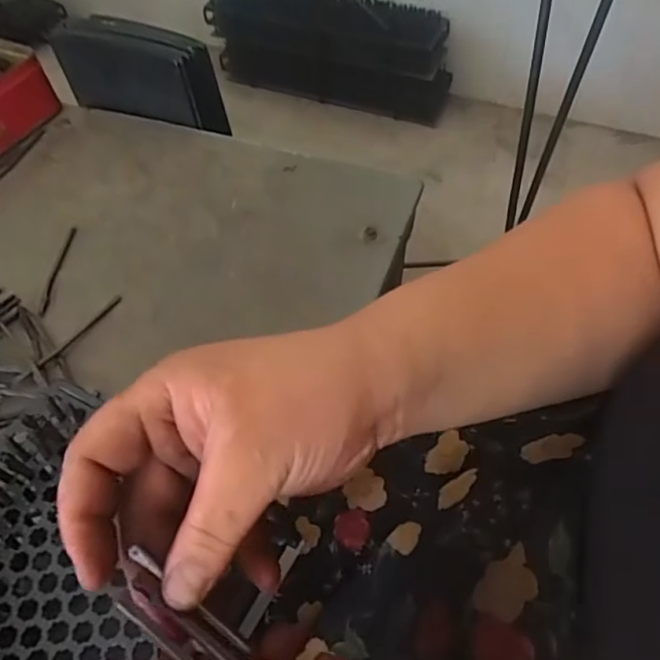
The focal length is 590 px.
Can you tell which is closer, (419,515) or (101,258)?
(419,515)

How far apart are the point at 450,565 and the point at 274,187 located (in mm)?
348

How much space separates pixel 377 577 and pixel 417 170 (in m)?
1.132

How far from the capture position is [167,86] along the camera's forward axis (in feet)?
1.826

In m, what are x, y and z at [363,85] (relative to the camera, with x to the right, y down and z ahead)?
(0.082, -0.603, 1.432)

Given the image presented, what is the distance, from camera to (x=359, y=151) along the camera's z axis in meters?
1.374

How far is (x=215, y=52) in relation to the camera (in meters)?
1.459

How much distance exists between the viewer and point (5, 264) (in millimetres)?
496

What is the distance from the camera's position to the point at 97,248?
503mm

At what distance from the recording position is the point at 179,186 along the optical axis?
1.750ft

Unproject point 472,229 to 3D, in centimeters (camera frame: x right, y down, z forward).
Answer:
(28.2, -20.0, 115.0)

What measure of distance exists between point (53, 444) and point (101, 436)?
10.2 centimetres

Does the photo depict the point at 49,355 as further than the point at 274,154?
No

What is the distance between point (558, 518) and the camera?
0.926 ft

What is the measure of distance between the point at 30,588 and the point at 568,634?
0.229m

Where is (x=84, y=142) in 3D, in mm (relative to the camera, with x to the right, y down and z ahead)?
(-243, -186, 586)

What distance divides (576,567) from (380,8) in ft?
4.415

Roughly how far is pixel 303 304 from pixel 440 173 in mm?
996

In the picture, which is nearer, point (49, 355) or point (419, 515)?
point (419, 515)

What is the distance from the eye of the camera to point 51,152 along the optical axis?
0.580 m

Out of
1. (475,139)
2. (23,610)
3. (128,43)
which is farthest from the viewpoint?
(475,139)

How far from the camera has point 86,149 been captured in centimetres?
58.1

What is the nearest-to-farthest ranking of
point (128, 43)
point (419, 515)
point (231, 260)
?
point (419, 515)
point (231, 260)
point (128, 43)
